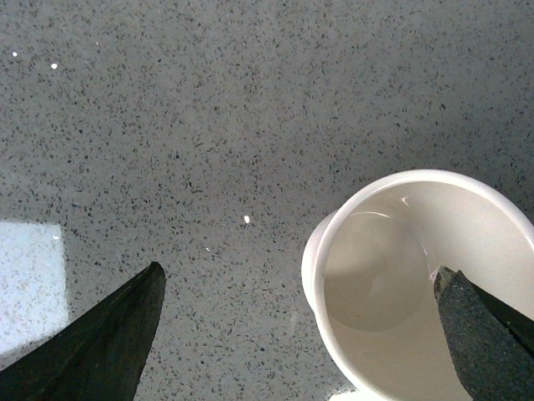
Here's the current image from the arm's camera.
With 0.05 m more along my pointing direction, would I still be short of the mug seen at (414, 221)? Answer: yes
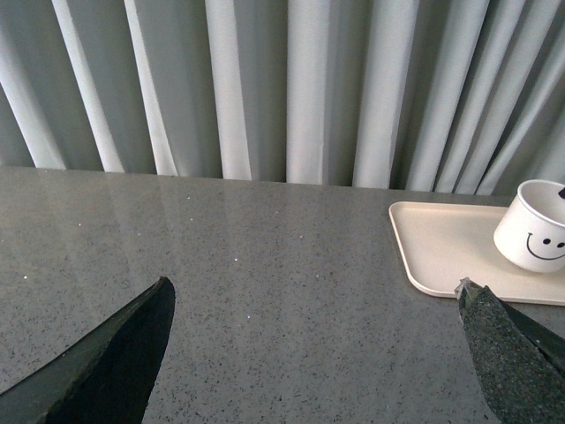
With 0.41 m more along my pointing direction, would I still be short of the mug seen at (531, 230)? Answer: no
